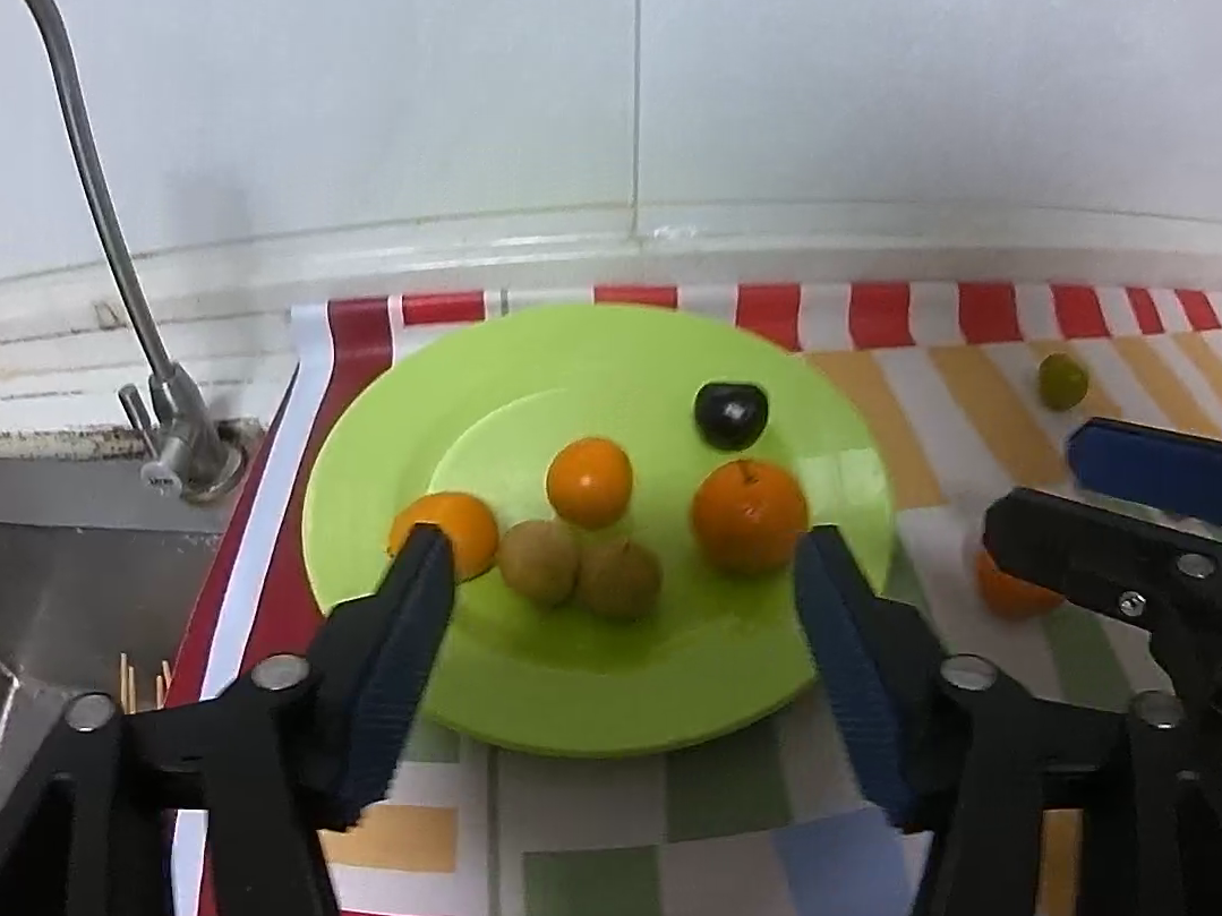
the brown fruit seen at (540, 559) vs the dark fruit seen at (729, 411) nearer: The brown fruit.
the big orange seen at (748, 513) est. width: 3.8 cm.
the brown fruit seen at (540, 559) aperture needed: 2.6 cm.
